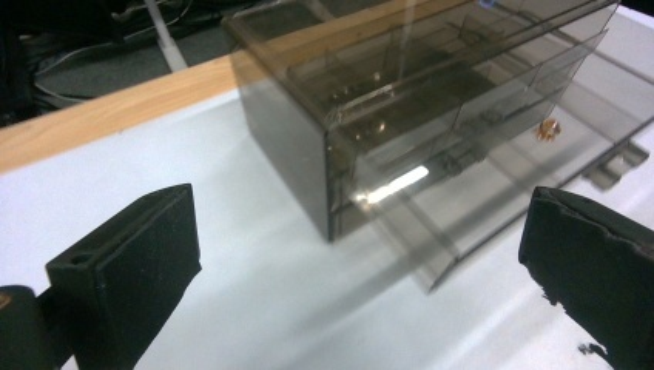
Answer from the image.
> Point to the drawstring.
I don't see the drawstring anywhere in the frame.
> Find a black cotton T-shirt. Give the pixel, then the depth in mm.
I can't answer that: there isn't a black cotton T-shirt in the photo.
> How far away from the viewer does the point at (79, 39) sit?
About 1615mm.
> Do you see a cabinet anywhere?
Yes.
